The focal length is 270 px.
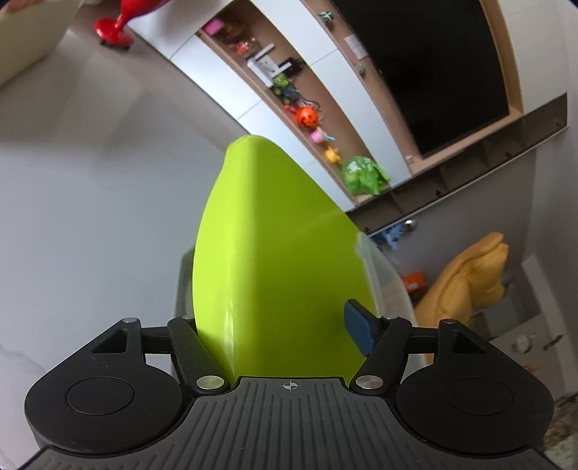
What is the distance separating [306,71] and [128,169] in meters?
1.689

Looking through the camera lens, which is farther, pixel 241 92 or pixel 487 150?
pixel 487 150

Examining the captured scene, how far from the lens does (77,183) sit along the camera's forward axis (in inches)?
7.68

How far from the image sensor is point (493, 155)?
5.987 ft

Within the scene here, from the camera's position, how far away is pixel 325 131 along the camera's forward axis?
1.855m

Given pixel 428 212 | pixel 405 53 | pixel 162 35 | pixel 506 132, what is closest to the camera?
pixel 162 35

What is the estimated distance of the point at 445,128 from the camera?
66.60 inches

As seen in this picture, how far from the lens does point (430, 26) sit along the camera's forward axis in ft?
3.654

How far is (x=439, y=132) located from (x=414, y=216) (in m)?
0.951

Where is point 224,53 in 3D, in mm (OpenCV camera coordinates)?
(-338, -999, 1209)

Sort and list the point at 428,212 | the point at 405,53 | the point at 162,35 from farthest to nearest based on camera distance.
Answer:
the point at 428,212
the point at 405,53
the point at 162,35

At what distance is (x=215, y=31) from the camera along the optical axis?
112.2 cm

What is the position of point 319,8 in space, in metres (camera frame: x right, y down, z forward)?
(0.187, -1.284, 1.111)

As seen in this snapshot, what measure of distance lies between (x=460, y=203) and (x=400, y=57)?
5.433 ft

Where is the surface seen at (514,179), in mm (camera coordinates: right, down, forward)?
(2435, -612, 2085)

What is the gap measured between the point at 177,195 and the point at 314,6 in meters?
1.496

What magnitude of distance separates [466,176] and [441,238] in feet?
3.192

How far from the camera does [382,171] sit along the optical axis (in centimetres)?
191.2

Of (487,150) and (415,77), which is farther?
(487,150)

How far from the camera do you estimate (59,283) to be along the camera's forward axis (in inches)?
5.87

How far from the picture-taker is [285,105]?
162.7 centimetres

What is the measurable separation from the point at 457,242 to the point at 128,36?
3.609 meters

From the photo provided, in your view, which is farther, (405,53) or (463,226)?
(463,226)
